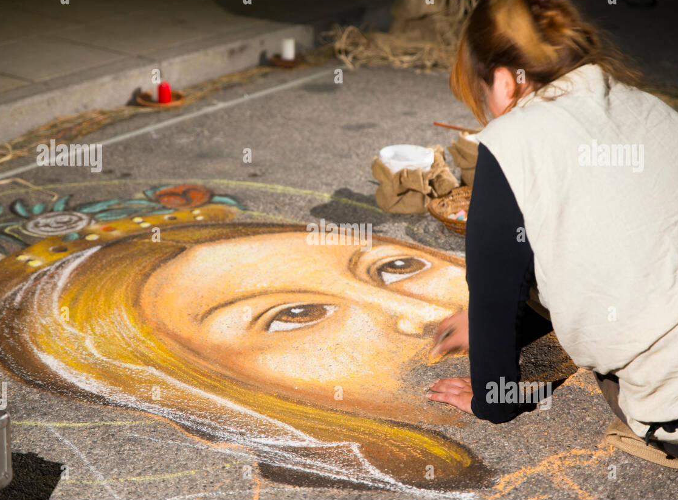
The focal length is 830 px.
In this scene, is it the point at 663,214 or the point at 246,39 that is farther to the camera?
the point at 246,39

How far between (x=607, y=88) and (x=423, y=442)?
3.32 feet

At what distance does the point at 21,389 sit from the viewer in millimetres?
2377

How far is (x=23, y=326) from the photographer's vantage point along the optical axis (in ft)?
8.79

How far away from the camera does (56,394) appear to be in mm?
2361

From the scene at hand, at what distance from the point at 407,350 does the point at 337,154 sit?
1.86 meters

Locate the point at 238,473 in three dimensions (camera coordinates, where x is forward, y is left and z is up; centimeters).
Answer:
(207, 25, -56)

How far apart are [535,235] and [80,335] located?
156cm

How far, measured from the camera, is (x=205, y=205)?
362 centimetres

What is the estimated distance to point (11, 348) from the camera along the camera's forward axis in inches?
101

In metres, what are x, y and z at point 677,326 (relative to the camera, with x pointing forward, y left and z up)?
(1.74, -0.71, -0.16)

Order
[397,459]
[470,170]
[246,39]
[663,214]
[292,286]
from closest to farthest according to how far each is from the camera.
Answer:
[663,214], [397,459], [292,286], [470,170], [246,39]

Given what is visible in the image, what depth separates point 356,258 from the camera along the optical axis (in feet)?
10.4

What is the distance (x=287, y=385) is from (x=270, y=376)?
0.07 meters

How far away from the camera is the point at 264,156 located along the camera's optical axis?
13.8ft

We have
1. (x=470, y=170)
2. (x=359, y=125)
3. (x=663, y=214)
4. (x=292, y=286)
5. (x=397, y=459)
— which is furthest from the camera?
(x=359, y=125)

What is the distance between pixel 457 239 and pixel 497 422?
1195mm

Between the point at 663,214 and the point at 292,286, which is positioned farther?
the point at 292,286

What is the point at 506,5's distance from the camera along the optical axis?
5.96ft

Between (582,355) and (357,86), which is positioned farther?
(357,86)

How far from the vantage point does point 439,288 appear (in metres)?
2.95

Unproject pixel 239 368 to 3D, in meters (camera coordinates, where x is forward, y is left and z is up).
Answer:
(2.49, 0.30, -0.36)

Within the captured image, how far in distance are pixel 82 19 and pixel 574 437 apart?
4.90m
